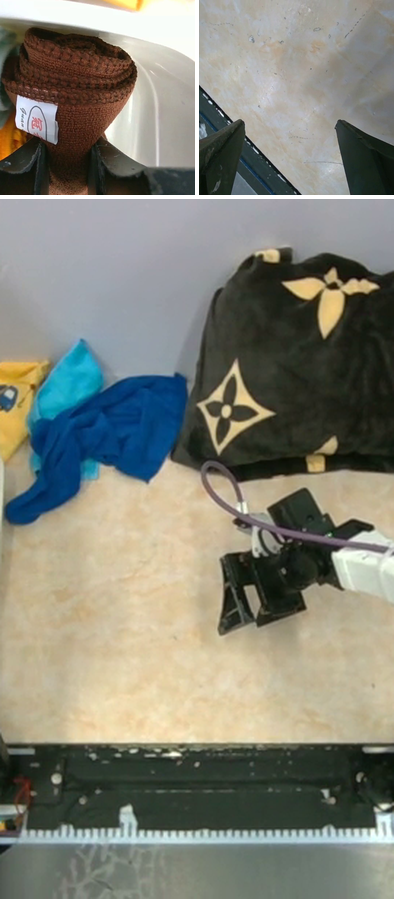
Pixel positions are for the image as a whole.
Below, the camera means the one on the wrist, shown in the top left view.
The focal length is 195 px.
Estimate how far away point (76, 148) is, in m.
0.101
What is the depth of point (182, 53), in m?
0.077
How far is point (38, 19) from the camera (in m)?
0.072
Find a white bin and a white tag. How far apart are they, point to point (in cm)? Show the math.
White bin: at (190, 106), depth ~ 10.7 cm
White tag: at (36, 124), depth ~ 9.4 cm
Gap across the image ~ 8.4 cm
Depth gap = 10.7 - 9.4 = 1.3 cm
Straight-line distance = sqrt(gap across the image**2 + depth gap**2) = sqrt(8.4**2 + 1.3**2) = 8.5 cm
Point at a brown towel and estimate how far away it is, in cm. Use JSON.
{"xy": [73, 84], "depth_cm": 8.8}
